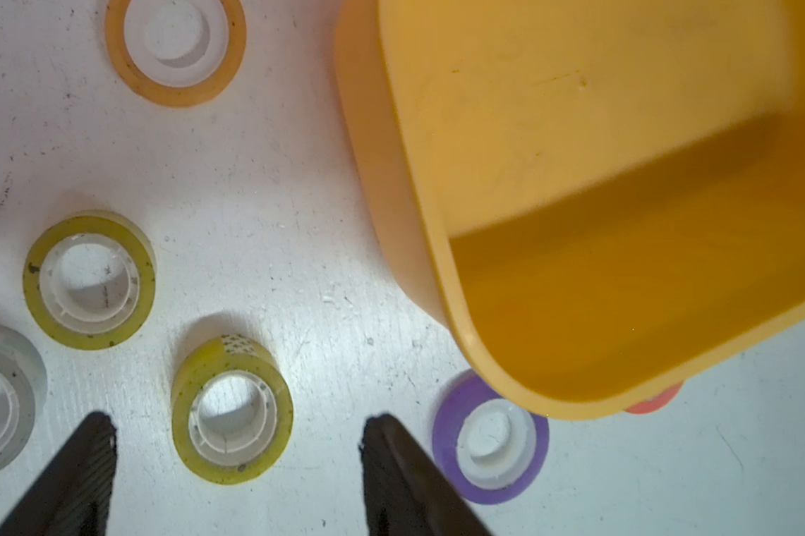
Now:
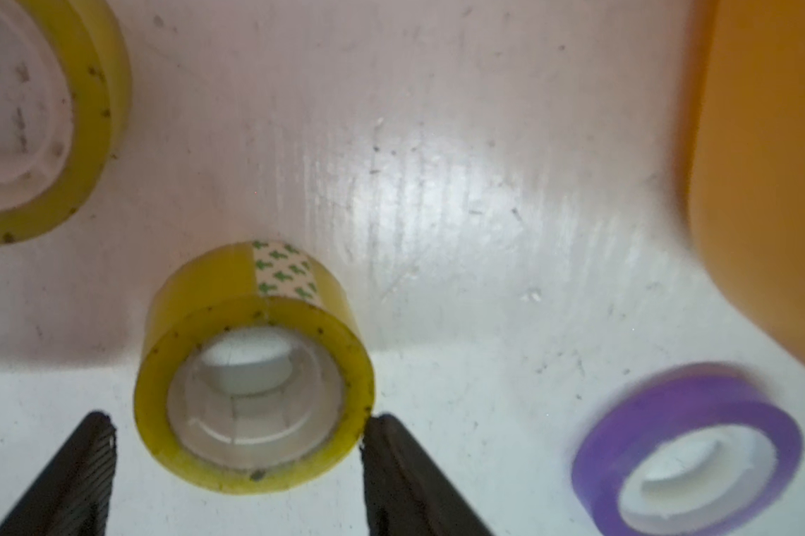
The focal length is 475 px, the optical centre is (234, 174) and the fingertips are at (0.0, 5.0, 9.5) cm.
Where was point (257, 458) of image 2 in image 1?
[240, 458]
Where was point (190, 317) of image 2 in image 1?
[195, 372]
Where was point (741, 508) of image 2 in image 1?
[531, 462]
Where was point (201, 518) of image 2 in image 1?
[215, 505]
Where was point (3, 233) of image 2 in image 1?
[109, 341]
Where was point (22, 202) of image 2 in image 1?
[117, 325]
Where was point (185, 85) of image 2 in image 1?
[181, 263]
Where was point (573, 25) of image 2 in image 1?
[343, 210]
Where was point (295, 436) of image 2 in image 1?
[258, 441]
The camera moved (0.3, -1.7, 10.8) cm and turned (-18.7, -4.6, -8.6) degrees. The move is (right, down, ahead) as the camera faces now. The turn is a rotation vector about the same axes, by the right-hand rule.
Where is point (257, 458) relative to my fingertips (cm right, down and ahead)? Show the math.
Match in image 1: (240, 458)
Lens distortion: small
Corrected for the turn = (240, 458) rotated by (18.7, 4.6, 8.6) degrees = (249, 278)
Shift in y = 278 − 458 = -180 px
Pixels from centre = 278 − 174 = 104 px
Depth = (focal length × move down − pixels from centre × move ahead) ÷ shift = (475 × (-1.7) − 104 × 10.8) ÷ (-180) = (-807.5 − 1123.2) ÷ (-180) = -1930.7 ÷ (-180) = 10.7 cm
Right of the camera ≈ 0.5 cm
Down from the camera ≈ 6.0 cm
From the fingertips = (right, down, depth) − fingertips = (0.5, 6.0, 10.7) − (0.0, 5.0, 9.5) = (0.5, 1.0, 1.2) cm
Would closing now pinch that exact spot? maybe
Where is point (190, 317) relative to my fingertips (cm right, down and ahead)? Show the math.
Match in image 1: (195, 372)
Lens distortion: small, but non-square pixels can throw off triangulation
Estimated depth ≈ 8.5 cm
Right of the camera ≈ -0.8 cm
Down from the camera ≈ 2.4 cm
From the fingertips = (right, down, depth) − fingertips = (-0.8, 2.4, 8.5) − (0.0, 5.0, 9.5) = (-0.8, -2.6, -1.0) cm
Would closing now pinch that exact spot? no
